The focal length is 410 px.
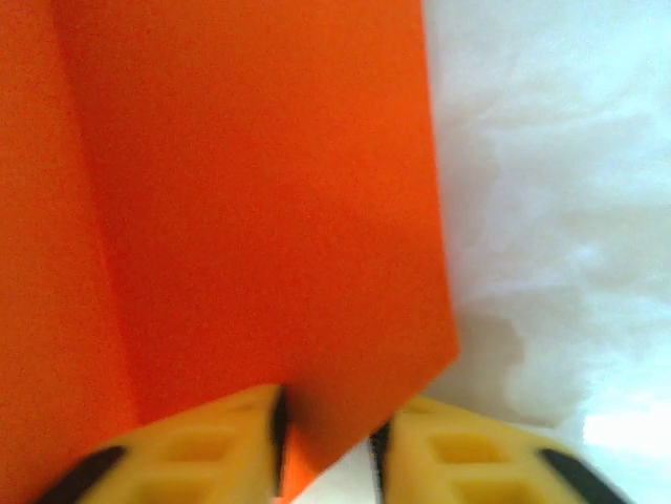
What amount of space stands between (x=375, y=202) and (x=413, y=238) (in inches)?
0.42

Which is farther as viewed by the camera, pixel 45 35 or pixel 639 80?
pixel 45 35

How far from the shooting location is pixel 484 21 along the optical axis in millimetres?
74

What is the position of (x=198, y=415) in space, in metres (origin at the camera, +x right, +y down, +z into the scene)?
(-0.024, 0.029, 0.075)

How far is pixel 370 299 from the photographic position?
8.8cm

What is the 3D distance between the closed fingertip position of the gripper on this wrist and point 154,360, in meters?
0.050

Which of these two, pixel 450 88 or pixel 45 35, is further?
pixel 45 35

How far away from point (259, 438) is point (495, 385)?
0.049 meters

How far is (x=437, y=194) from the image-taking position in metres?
0.082

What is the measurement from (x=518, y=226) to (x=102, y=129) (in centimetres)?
10.3

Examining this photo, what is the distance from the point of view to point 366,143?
8.4 cm

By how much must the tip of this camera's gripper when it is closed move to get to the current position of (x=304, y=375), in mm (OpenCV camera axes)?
(-6, -7, 2)

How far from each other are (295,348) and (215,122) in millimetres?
56

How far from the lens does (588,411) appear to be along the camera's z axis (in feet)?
0.265

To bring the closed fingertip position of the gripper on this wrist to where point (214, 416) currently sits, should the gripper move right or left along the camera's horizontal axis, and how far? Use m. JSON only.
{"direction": "left", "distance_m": 0.022}

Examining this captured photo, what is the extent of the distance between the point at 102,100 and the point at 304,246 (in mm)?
66

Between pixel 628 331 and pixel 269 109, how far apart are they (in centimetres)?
8.4

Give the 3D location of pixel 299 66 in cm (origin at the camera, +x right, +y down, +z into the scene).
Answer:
(-0.6, -4.0, 8.7)

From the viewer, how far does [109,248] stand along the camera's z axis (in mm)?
110

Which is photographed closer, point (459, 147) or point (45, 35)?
point (459, 147)

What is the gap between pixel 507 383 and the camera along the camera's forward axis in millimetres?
84

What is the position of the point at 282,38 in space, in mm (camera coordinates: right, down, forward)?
(-10, -46, 87)

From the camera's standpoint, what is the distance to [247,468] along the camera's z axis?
0.060 metres

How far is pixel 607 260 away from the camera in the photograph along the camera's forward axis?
0.246ft
